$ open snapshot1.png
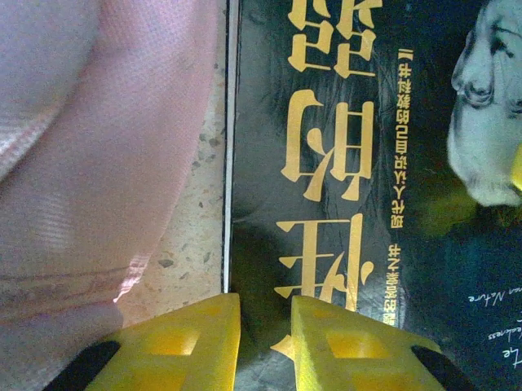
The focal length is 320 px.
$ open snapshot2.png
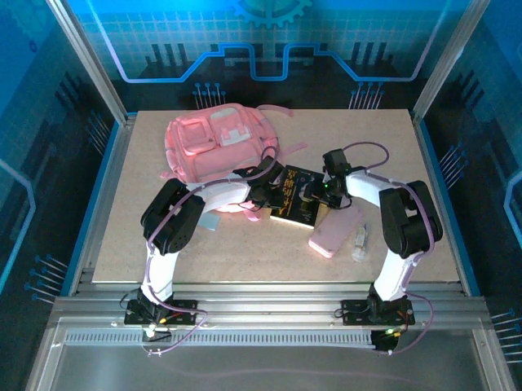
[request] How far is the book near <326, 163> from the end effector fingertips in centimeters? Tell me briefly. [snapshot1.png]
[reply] It's 4.7 cm.
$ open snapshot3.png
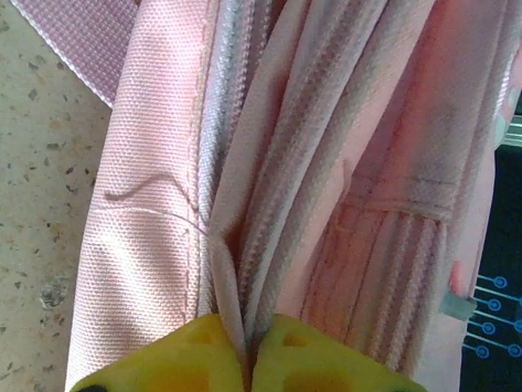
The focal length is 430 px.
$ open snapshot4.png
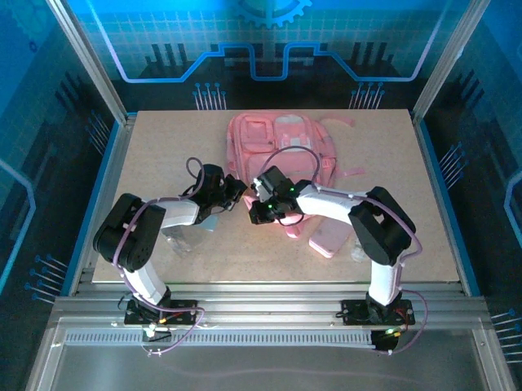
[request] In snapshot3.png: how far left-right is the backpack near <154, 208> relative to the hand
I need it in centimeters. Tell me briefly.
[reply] 2.1 cm to the left to line up with the backpack near <154, 208>.
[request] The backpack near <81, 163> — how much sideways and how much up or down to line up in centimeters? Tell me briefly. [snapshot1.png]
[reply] Shift 3.9 cm to the left and 4.8 cm up.
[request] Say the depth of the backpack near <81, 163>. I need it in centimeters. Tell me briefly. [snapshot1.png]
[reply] Close to 6.7 cm.
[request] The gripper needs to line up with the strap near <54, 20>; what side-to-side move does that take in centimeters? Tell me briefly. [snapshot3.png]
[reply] About 4.6 cm to the left, I think.
